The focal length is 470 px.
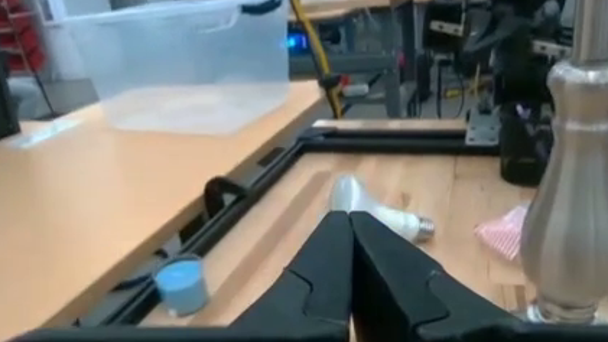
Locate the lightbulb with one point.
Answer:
(373,209)

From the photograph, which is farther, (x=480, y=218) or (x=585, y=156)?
(x=480, y=218)

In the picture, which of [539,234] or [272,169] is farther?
[272,169]

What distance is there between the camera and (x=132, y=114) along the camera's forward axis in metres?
1.043

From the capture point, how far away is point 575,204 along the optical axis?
0.252 metres

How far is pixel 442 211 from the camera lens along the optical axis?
0.600 m

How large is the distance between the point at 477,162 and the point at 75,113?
3.580ft

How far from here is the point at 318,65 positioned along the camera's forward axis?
1.171 meters

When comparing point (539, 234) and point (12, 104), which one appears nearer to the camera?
point (539, 234)

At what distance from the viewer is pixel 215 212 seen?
690 mm

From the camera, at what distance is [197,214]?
2.232 feet

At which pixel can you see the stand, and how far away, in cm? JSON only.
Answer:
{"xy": [575, 149], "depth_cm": 24.4}

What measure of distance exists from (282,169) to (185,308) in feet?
1.087

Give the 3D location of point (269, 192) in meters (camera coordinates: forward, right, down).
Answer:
(0.719, -0.053, 0.032)

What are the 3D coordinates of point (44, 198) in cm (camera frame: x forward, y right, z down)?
(76.1, -42.0, 4.4)

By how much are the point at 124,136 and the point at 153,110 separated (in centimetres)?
9.3

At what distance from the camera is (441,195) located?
0.637 metres

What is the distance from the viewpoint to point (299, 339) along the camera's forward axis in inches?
1.40

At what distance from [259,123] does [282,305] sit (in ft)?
3.068
